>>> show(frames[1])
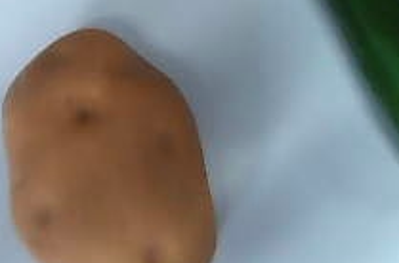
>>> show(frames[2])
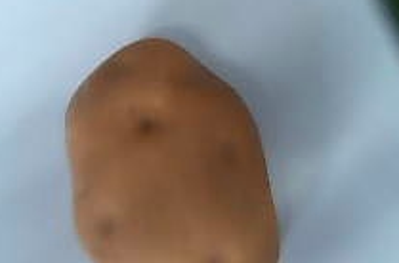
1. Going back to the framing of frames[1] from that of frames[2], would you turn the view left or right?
right
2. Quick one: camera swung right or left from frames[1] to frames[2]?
left
